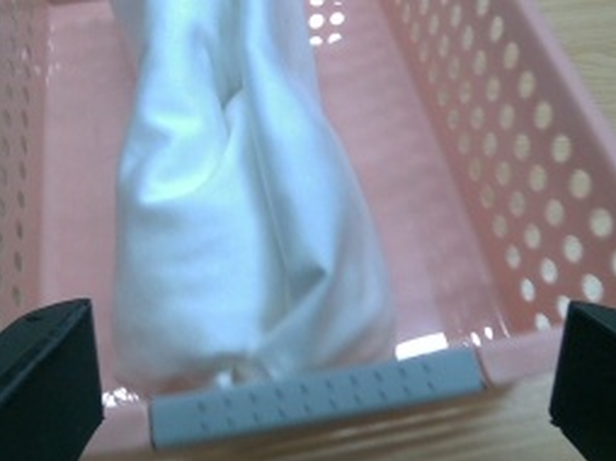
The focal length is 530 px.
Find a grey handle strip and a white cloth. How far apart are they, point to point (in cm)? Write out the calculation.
Grey handle strip: at (219, 413), depth ≈ 12.0 cm
White cloth: at (253, 299), depth ≈ 15.1 cm
Gap across the image ≈ 2.6 cm
Depth gap = 15.1 − 12.0 = 3.1 cm
Total distance = √(gap across the image² + depth gap²) = √(2.6² + 3.1²) = 4.0 cm
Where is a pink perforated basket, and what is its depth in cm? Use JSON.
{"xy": [522, 224], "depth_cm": 20.1}
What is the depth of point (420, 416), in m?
0.205
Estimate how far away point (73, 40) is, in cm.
29.2
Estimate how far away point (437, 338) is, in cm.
21.8
